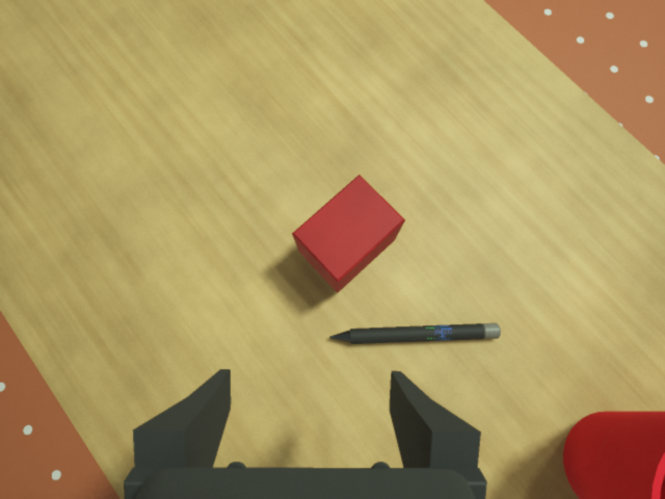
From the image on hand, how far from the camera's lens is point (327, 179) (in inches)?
11.08

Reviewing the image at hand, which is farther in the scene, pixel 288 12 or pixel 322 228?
pixel 288 12

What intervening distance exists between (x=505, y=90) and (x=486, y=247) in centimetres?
11.5

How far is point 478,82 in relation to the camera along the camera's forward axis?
29.7cm

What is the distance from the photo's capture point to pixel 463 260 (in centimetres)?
26.8

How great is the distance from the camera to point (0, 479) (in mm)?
242

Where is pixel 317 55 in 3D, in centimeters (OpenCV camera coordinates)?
(-1.1, -14.0, 30.3)

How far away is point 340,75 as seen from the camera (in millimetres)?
299

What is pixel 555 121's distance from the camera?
28.9 centimetres

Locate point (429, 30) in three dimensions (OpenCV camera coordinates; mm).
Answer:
(71, -159, 307)

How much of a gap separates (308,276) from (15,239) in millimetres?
193

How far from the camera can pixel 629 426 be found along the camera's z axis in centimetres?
19.6

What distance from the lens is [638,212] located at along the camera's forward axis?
0.897ft

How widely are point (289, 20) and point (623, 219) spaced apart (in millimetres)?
269

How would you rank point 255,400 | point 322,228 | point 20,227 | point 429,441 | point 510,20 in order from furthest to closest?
point 510,20 → point 20,227 → point 255,400 → point 322,228 → point 429,441

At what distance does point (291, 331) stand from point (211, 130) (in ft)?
0.49

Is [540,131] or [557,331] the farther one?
[540,131]
